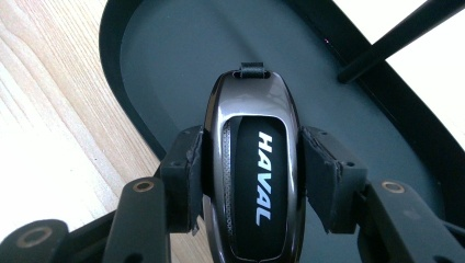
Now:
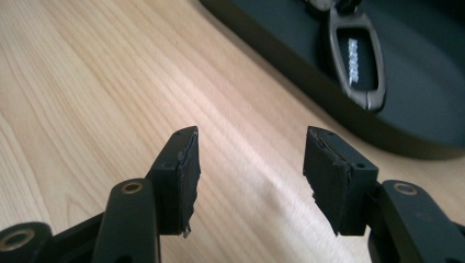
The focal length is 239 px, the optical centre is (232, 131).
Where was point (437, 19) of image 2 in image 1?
[397, 145]
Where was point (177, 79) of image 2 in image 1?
[93, 211]
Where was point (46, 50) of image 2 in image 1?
out of view
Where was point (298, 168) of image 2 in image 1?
out of view
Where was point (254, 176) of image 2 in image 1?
out of view
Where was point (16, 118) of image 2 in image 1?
out of view
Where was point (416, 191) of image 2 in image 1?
on the gripper
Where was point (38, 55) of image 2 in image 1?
out of view
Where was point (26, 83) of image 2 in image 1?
out of view
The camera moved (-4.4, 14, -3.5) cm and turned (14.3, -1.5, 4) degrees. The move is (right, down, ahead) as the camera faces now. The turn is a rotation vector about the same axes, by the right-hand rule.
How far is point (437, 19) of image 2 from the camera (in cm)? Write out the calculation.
Match in image 1: (397, 145)
Lens distortion: small
Without the rotation = (397, 145) rotated by (-14.3, 1.5, -4) degrees = (416, 195)
Shift in y = 195 - 19 = 176 px
Pixels from centre = 195 - 131 = 64 px
Depth = (focal length · move down - pixels from centre · move ahead) / shift = (239 · 14 - 64 · (-3.5)) / 176 = (3346 - (-224)) / 176 = 3570 / 176 = 20.3 cm
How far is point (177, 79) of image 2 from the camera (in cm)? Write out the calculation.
Match in image 1: (93, 211)
Lens distortion: small
Without the rotation = (93, 211) rotated by (-14.3, 1.5, -4) degrees = (92, 294)
Shift in y = 294 - 79 = 215 px
Pixels from centre = 294 - 131 = 163 px
Depth = (focal length · move down - pixels from centre · move ahead) / shift = (239 · 14 - 163 · (-3.5)) / 215 = (3346 - (-570.5)) / 215 = 3916.5 / 215 = 18.2 cm
